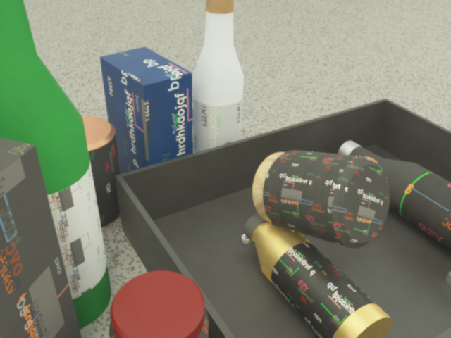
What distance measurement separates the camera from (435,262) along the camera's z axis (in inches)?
18.87

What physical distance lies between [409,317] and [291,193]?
16.4 cm

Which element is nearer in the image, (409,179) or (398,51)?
(409,179)

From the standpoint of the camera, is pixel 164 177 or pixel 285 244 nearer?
pixel 285 244

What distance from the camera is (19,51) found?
282 mm

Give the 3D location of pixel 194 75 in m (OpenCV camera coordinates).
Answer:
(-0.036, -0.108, 0.521)

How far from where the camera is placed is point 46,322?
0.958 ft

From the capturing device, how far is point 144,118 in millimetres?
465

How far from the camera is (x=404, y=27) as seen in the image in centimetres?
118.3

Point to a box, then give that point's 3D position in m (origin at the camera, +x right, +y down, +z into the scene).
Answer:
[148, 107], at (-0.078, -0.062, 0.458)

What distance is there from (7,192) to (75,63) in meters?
0.74

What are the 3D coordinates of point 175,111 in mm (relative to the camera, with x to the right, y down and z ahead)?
(-54, -61, 483)

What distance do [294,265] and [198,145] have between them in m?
0.22

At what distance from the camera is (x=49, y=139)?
30.0cm

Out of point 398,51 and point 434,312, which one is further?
point 398,51

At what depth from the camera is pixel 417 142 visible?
61.1 cm

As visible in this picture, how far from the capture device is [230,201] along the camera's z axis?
554 millimetres

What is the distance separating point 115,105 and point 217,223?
178mm
